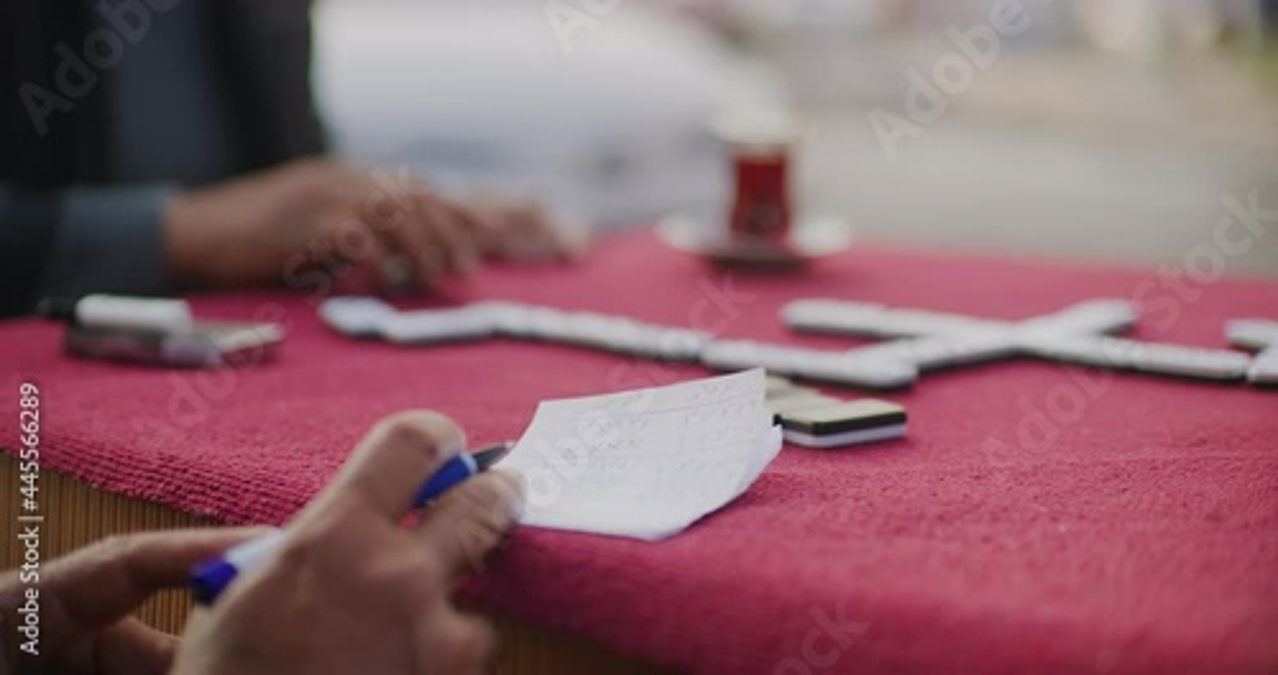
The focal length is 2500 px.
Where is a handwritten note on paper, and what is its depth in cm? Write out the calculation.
Location: (645, 456)
Endpoints: (502, 466), (775, 428)
Span in the image = √((775 - 502)² + (466 - 428)²) = 276 px
Real span ≈ 10.5 cm
Distance = focal length · real span / span in the image = 2500 · 10.5 / 276 = 95.1 cm
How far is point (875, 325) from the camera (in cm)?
125.8
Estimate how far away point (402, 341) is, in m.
1.249
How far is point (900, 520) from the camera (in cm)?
90.8
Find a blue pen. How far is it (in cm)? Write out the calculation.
Location: (269, 543)
Endpoints: (190, 586), (512, 446)
Span in the image = √((512 - 190)² + (586 - 446)²) = 351 px
Real span ≈ 11.9 cm
Distance = focal length · real span / span in the image = 2500 · 11.9 / 351 = 84.8 cm
